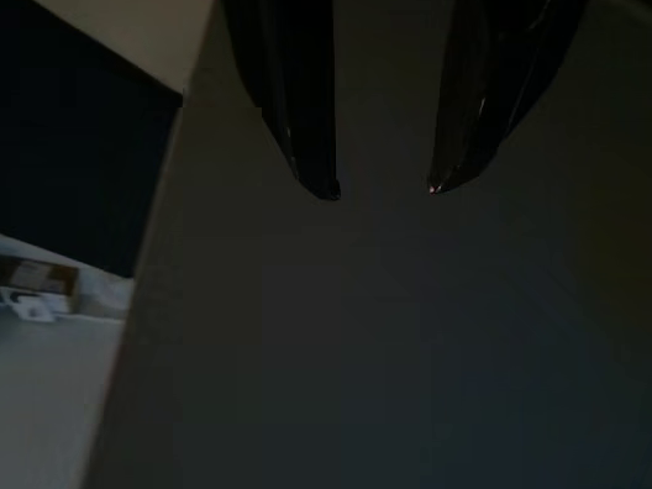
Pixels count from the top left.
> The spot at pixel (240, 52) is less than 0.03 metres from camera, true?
No.
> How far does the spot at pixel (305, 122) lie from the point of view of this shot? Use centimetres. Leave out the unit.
8.5
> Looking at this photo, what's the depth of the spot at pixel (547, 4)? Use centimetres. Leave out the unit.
6.5
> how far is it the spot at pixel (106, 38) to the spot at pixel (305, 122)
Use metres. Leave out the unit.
1.045
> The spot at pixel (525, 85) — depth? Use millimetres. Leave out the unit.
76
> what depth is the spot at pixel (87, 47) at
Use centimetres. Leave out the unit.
97.9
